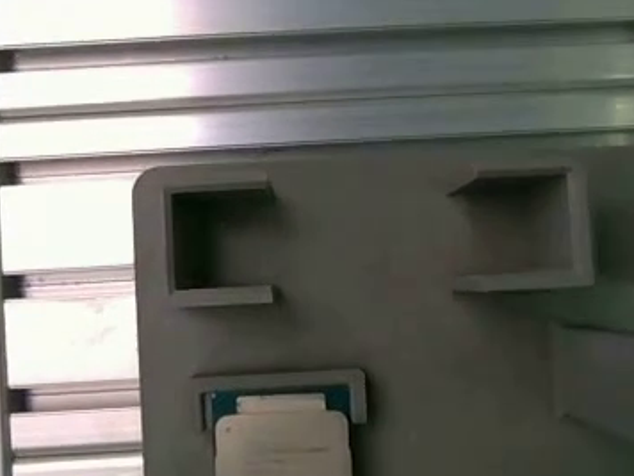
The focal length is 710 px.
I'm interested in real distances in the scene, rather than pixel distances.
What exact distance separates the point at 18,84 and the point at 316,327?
5.35 inches

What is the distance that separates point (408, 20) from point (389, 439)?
14.7 cm

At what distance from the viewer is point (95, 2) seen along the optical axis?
25.1cm

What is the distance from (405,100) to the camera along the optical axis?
25.4 cm

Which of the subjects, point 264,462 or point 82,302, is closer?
point 264,462

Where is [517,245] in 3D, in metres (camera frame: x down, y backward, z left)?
(0.003, -0.246, -0.069)

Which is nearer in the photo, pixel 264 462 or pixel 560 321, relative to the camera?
pixel 264 462

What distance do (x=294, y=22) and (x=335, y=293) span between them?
3.83 inches

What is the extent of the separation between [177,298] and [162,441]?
6.3 cm

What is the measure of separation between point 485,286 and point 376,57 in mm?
96

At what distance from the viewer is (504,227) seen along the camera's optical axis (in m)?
0.25

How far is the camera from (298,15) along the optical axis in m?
0.25

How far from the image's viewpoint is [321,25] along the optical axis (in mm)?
254

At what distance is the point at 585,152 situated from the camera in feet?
0.82

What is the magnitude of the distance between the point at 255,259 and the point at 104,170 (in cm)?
6.3

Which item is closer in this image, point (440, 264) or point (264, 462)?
point (264, 462)

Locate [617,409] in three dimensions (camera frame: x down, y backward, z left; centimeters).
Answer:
(4.9, -20.3, -8.6)

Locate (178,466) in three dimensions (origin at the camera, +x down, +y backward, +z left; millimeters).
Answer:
(77, -236, 47)

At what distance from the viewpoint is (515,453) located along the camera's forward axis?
0.794 feet

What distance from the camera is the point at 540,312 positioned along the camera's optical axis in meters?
0.24

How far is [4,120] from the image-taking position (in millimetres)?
249
